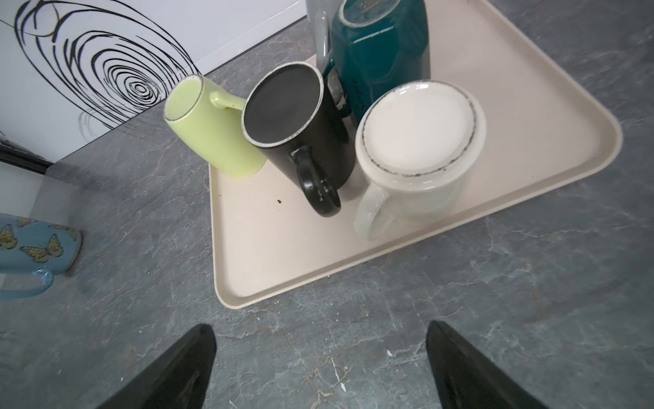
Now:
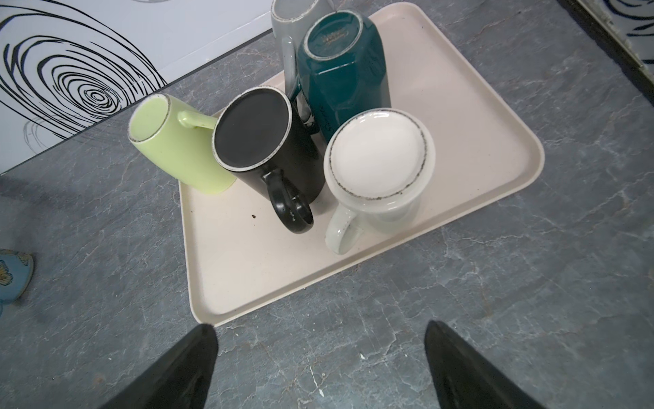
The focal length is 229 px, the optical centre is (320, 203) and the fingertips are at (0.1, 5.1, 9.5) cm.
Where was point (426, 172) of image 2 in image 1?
[475, 146]
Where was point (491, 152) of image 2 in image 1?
[550, 134]
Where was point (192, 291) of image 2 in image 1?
[217, 273]
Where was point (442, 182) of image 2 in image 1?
[490, 167]
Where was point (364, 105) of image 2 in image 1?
[403, 78]
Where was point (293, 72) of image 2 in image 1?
[325, 48]
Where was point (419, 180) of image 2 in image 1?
[466, 155]
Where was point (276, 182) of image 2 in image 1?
[305, 160]
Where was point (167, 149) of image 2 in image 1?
[199, 130]
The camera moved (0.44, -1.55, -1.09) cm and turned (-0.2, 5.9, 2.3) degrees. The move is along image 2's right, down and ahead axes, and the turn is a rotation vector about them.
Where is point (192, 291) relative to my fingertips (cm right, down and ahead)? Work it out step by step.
In image 1: (217, 273)
Lens distortion: small
With the camera's turn undone = (217, 273) rotated by (0.2, -5.9, -2.3) degrees = (190, 281)
Disparity in y = 281 - 291 = -10 px
Pixels from centre = 281 - 203 = 78 px
Depth = (focal length * move down - pixels from centre * move ahead) / disparity = (229 * (-1.55) - 78 * (-1.09)) / (-10) = (-354.95 - (-85.02)) / (-10) = -269.93 / (-10) = 27.0 cm
Right of the camera ≈ -15.1 cm
Down from the camera ≈ 9.7 cm
From the fingertips = (right, down, depth) - fingertips = (-15.1, 9.7, 27.0) - (0.1, 5.1, 9.5) = (-15.2, 4.6, 17.5) cm
Between the fingers? no
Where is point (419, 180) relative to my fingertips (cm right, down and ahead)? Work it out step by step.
In image 1: (466, 155)
Lens distortion: small
With the camera's turn undone = (466, 155) rotated by (0.2, -5.9, -2.3) degrees = (433, 152)
Disparity in y = 152 - 180 = -28 px
Pixels from centre = 152 - 203 = -51 px
Depth = (focal length * move down - pixels from centre * move ahead) / disparity = (229 * (-1.55) - (-51) * (-1.09)) / (-28) = (-354.95 - 55.59) / (-28) = -410.54 / (-28) = 14.7 cm
Right of the camera = (x - centre x) * depth / focal length = (419 - 320) * 14.7 / 229 = 6.4 cm
Down from the camera = (y - centre y) * depth / focal length = (180 - 203) * 14.7 / 229 = -1.5 cm
From the fingertips = (right, down, depth) - fingertips = (6.4, -1.5, 14.7) - (0.1, 5.1, 9.5) = (6.3, -6.6, 5.2) cm
Between the fingers? no
